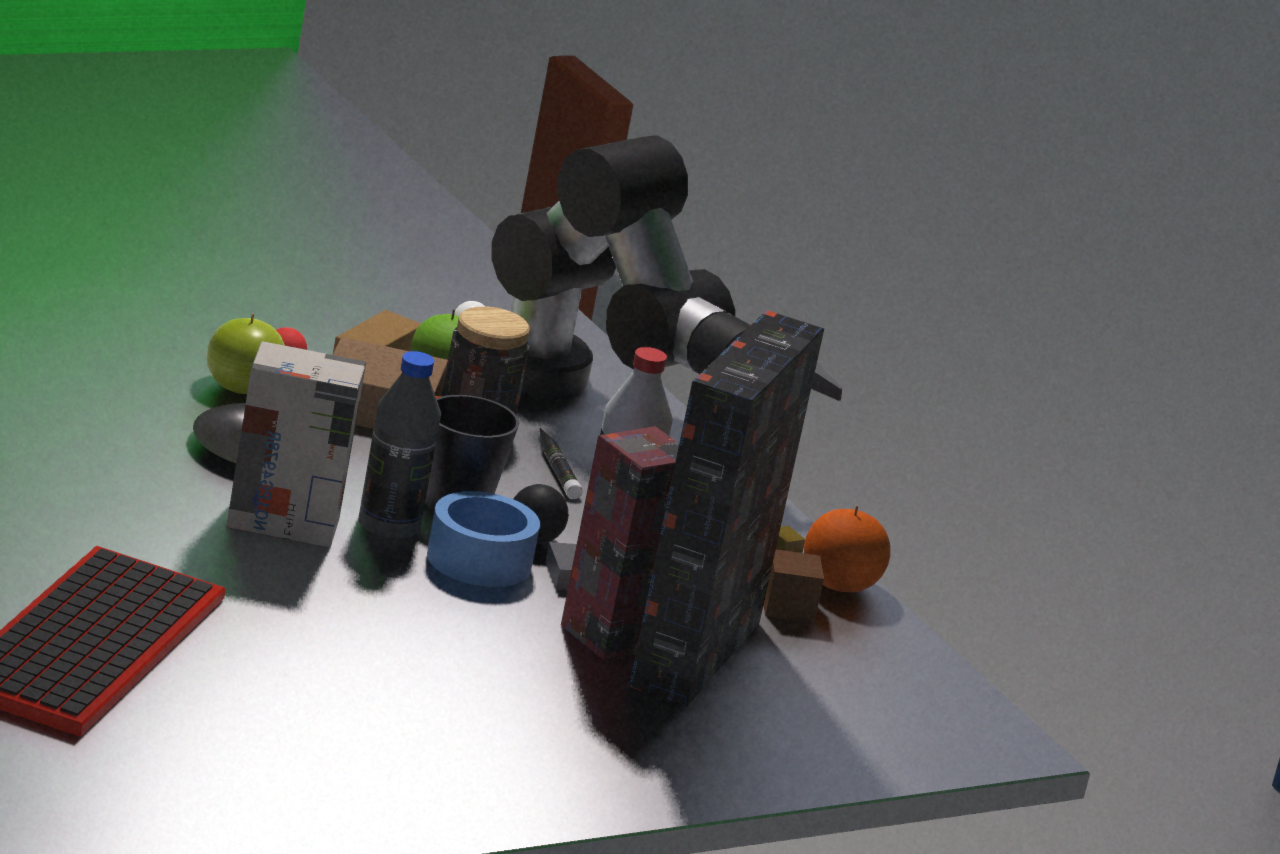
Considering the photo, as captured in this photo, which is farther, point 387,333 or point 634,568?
point 387,333

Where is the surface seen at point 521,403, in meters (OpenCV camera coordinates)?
(-0.121, -0.024, 4.360)

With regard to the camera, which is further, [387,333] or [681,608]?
[387,333]

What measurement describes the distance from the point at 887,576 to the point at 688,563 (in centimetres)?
215.9

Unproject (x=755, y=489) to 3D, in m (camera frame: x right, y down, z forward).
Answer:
(0.103, 0.056, 3.829)

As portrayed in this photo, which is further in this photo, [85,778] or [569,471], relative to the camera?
[569,471]

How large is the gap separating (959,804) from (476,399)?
0.653m

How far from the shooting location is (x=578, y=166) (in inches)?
167.45

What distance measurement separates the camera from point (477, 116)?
7217 millimetres

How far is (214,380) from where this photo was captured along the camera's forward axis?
14.032 feet

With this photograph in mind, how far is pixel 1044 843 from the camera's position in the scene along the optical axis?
5.336 metres

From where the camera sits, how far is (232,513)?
3.988 metres

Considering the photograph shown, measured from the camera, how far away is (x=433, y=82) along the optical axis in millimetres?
7323

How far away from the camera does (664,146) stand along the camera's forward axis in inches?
168.63

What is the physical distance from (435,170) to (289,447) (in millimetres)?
3042

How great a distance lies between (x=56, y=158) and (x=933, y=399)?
2.110m

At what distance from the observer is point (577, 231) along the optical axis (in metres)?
4.296

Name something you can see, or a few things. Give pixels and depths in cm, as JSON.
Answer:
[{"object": "box", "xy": [725, 506], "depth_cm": 376.0}, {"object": "bottle", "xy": [401, 452], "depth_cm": 400.0}]
